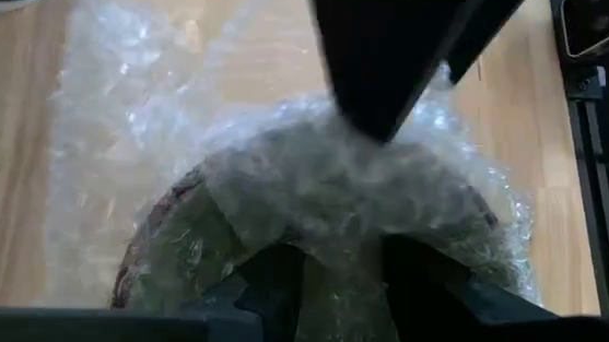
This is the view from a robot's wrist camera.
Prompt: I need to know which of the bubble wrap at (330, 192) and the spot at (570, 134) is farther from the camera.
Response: The spot at (570, 134).

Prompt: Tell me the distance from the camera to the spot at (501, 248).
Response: 0.08 meters.

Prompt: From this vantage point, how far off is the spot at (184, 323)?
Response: 0.04 meters.

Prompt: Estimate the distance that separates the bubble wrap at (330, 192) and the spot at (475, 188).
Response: 0.04 meters.

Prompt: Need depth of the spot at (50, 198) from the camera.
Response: 0.17 meters.

